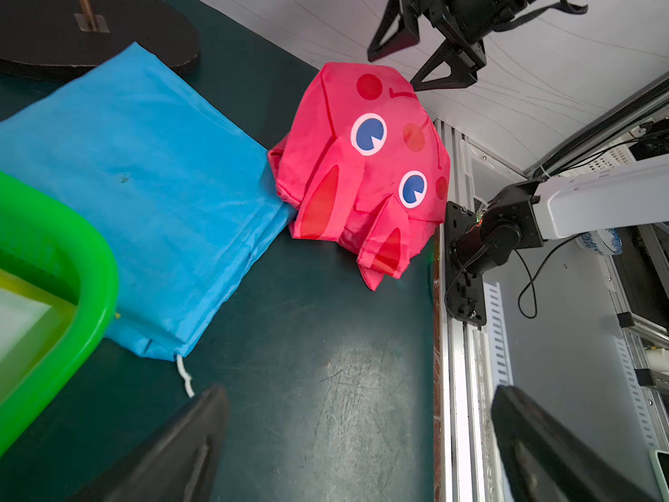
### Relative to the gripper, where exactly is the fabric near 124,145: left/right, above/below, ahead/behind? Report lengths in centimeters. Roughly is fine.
Left by 23 cm, up by 5 cm, forward by 22 cm.

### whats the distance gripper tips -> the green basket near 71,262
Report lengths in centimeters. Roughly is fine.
About 20 cm.

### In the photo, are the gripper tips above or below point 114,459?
Above.

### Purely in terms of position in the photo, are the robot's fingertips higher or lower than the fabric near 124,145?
Lower.

